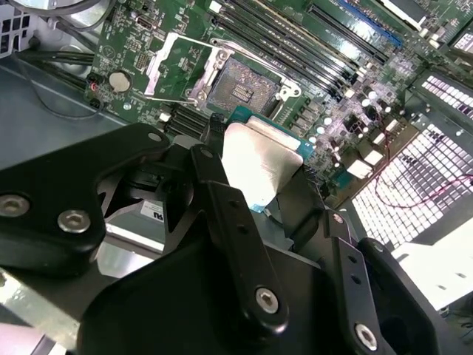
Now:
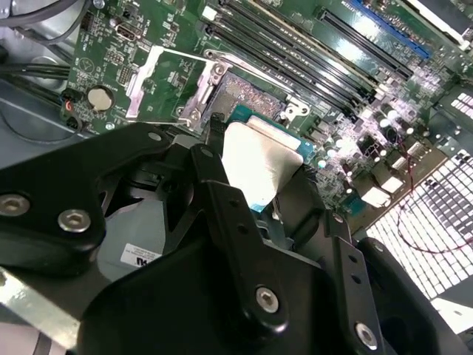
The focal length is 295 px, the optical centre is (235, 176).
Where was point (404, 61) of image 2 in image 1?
[381, 48]
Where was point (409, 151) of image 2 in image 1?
[387, 128]
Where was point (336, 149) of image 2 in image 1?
[325, 126]
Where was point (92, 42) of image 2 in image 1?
[115, 32]
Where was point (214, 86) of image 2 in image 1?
[218, 70]
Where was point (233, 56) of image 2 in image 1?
[235, 44]
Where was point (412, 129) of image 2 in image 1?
[389, 108]
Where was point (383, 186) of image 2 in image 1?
[365, 159]
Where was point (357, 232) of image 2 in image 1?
[344, 203]
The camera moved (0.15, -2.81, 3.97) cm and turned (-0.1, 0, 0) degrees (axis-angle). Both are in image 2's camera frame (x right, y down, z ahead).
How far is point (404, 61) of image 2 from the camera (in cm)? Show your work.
Same point in image 1: (381, 48)
Lens distortion: small
With the camera's turn undone = (381, 48) rotated by (0.1, 0, 0) degrees = (381, 47)
Disparity in x = 381 - 404 = -23 px
Pixels from centre = 381 - 235 = 146 px
Depth = (focal length × move right - pixels from centre × move ahead) / disparity = (295 × 0.15 - 146 × 3.97) / (-23) = (44.25 - 579.62) / (-23) = -535.37 / (-23) = 23.3 cm
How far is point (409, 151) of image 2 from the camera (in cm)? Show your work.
Same point in image 1: (387, 128)
Lens distortion: small
With the camera's turn undone = (387, 128) rotated by (0.1, 0, 0) degrees = (387, 127)
Disparity in y = 127 - 151 = -24 px
Pixels from centre = 127 - 176 = -49 px
Depth = (focal length × move down - pixels from centre × move ahead) / disparity = (295 × (-2.81) - (-49) × 3.97) / (-24) = (-828.95 - (-194.53)) / (-24) = -634.42 / (-24) = 26.4 cm
